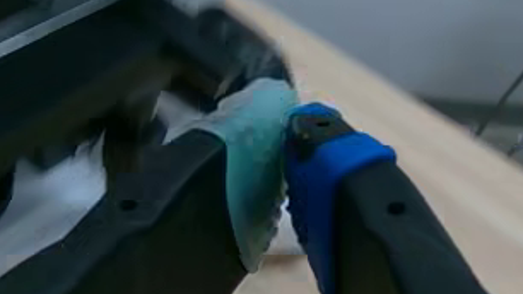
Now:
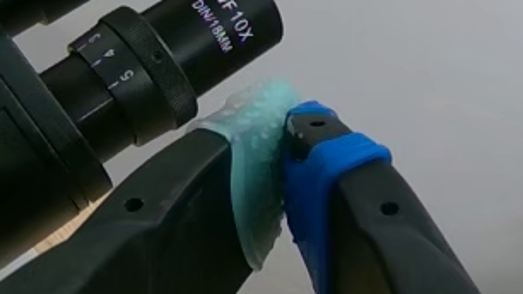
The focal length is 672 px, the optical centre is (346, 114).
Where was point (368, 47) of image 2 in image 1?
out of view
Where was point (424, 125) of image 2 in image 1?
out of view
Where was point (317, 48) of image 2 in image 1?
out of view
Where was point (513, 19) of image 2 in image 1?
out of view
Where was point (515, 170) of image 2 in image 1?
out of view
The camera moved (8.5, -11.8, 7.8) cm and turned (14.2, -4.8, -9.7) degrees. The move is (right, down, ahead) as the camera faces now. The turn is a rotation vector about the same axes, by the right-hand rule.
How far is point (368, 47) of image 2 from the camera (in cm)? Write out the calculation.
Same point in image 1: out of view, so can't triangulate
Depth ≈ 109.8 cm
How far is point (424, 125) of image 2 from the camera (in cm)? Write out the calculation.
Same point in image 1: out of view, so can't triangulate
Depth ≈ 119.6 cm
